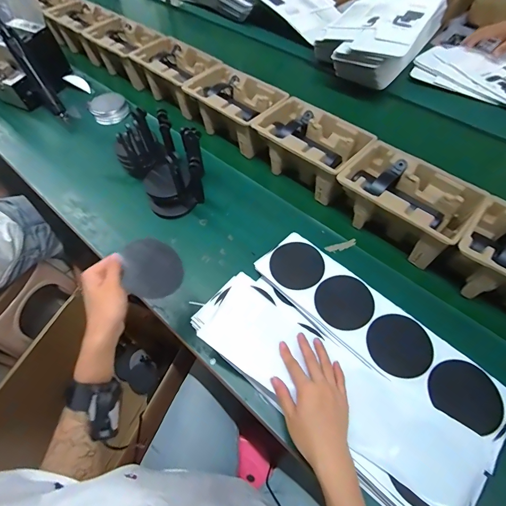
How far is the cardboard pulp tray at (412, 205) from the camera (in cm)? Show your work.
Edges: (348, 163), (462, 235)
Real span ≈ 25.5 cm
Span in the image = √((462 - 348)² + (235 - 163)²) = 135 px
Focal length ≈ 320 px
Distance from the camera = focal length · real span / span in the image = 320 · 25.5 / 135 = 60.4 cm
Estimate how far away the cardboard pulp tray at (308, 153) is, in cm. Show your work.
Edges: (258, 115), (342, 168)
Real span ≈ 21.7 cm
Span in the image = √((342 - 258)² + (168 - 115)²) = 99 px
Distance from the camera = focal length · real span / span in the image = 320 · 21.7 / 99 = 70.1 cm
